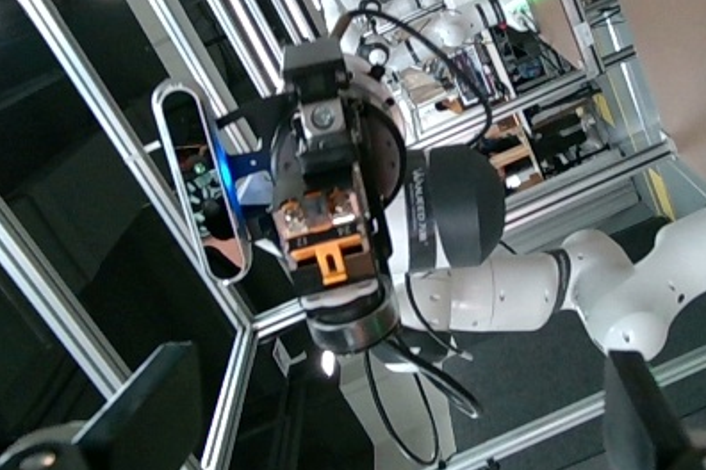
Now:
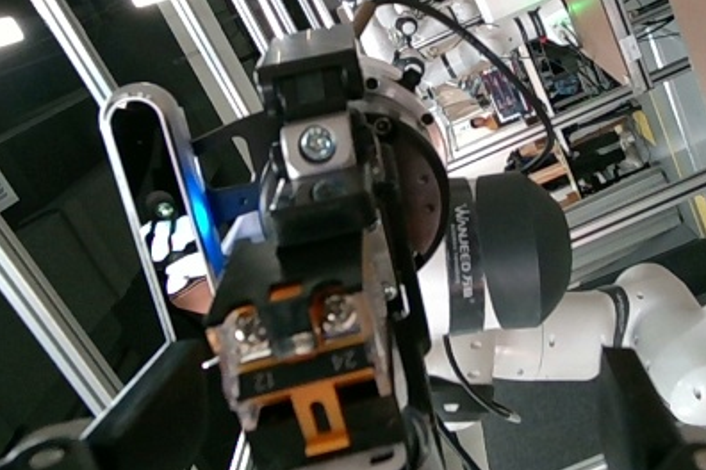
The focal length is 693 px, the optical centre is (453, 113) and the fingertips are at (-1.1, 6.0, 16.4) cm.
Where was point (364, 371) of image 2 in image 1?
[355, 236]
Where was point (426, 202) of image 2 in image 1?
[389, 160]
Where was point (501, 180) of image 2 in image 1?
[451, 151]
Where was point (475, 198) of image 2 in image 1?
[428, 164]
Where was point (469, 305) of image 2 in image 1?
[424, 247]
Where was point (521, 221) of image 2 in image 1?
[464, 182]
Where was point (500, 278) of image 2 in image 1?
[448, 226]
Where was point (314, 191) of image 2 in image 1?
[320, 146]
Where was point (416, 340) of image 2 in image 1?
[383, 247]
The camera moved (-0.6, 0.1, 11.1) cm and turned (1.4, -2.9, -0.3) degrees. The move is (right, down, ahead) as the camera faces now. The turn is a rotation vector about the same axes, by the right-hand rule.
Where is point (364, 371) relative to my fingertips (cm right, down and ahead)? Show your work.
Same point in image 1: (355, 236)
Lens distortion: small
With the camera's turn undone = (355, 236) rotated by (-1.4, 2.9, 0.3) degrees = (390, 252)
Disparity in y = 252 - 371 = -119 px
Pixels from centre = 252 - 113 = 139 px
Depth = (focal length × move down - pixels from centre × move ahead) / disparity = (693 × 0.1 - 139 × 11.1) / (-119) = (69.3 - 1542.9) / (-119) = -1473.6 / (-119) = 12.4 cm
Right of the camera = (x - centre x) × depth / focal length = (364 - 453) × 12.4 / 693 = -1.6 cm
Down from the camera = (y - centre y) × depth / focal length = (371 - 113) × 12.4 / 693 = 4.6 cm
Offset = (right, down, depth) - fingertips = (-1.6, 4.6, 12.4) - (-1.1, 6.0, 16.4) = (-0.5, -1.4, -4.0) cm
Between the fingers? maybe
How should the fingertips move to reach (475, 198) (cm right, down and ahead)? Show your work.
Same point in image 1: (428, 164)
Lens distortion: small
With the camera's turn undone = (428, 164) rotated by (-1.4, 2.9, 0.3) degrees = (463, 181)
Disparity in y = 181 - 198 = -17 px
Pixels from centre = 181 - 113 = 68 px
Depth = (focal length × move down - pixels from centre × move ahead) / disparity = (693 × 0.1 - 68 × 11.1) / (-17) = (69.3 - 754.8) / (-17) = -685.5 / (-17) = 40.3 cm
Right of the camera = (x - centre x) × depth / focal length = (475 - 453) × 40.3 / 693 = 1.3 cm
Down from the camera = (y - centre y) × depth / focal length = (198 - 113) × 40.3 / 693 = 4.9 cm
Offset = (right, down, depth) - fingertips = (1.3, 4.9, 40.3) - (-1.1, 6.0, 16.4) = (2.4, -1.1, 23.9) cm
Between the fingers? no
